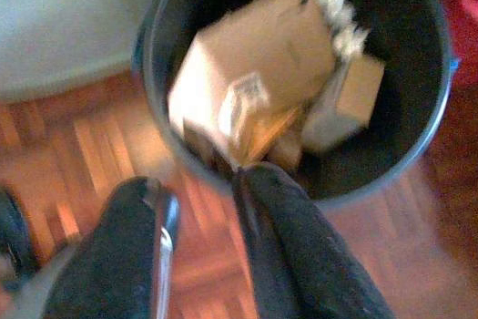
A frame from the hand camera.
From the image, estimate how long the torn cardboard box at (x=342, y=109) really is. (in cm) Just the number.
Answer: 13.9
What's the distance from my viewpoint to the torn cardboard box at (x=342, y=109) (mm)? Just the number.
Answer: 405
